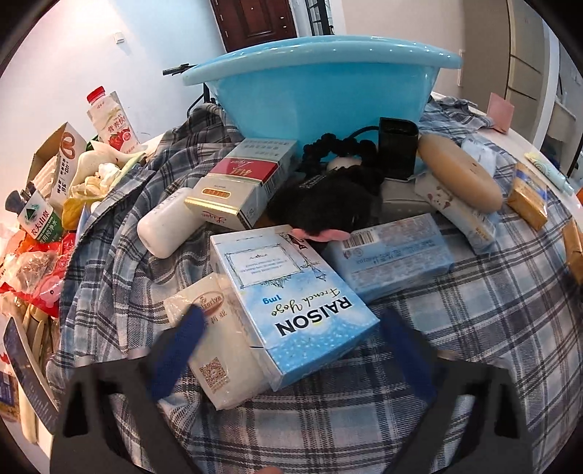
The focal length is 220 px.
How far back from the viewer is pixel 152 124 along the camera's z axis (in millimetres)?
1003

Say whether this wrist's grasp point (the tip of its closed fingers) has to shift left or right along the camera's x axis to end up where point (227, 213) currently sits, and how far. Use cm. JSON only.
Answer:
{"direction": "left", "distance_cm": 3.9}

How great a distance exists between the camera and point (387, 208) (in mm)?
150

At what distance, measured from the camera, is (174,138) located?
0.897 feet

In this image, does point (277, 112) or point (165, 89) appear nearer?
point (277, 112)

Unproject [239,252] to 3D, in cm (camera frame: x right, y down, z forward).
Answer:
(-2.6, 0.5, 11.5)

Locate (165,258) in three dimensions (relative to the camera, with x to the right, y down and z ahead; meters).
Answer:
(-0.106, 0.013, 0.169)

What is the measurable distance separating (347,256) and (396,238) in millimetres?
33

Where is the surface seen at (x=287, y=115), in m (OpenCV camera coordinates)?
(-0.002, -0.098, 0.151)

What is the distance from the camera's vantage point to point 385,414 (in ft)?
0.279

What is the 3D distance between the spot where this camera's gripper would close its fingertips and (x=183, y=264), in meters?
0.087

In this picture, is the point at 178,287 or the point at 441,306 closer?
the point at 441,306

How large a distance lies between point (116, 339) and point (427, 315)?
227mm

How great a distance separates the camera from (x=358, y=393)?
96 mm

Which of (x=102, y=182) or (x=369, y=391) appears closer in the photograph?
(x=369, y=391)

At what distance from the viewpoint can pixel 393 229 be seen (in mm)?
129

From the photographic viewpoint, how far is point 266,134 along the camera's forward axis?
18.2 centimetres

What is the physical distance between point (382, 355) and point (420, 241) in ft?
0.234

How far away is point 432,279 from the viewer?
0.125 m

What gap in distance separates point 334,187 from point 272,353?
3.67 inches

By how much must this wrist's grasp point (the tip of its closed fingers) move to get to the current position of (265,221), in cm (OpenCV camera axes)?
(-1.7, -5.0, 2.6)

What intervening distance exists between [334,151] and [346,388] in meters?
0.160

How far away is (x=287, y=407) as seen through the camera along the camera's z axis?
3.87 inches

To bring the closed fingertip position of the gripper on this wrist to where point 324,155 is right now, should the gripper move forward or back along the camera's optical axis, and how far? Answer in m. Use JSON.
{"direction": "forward", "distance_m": 0.031}

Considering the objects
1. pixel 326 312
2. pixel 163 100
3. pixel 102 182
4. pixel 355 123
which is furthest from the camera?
pixel 163 100

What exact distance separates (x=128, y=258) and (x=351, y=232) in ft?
0.608

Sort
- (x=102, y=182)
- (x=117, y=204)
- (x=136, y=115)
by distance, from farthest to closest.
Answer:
(x=136, y=115) → (x=102, y=182) → (x=117, y=204)
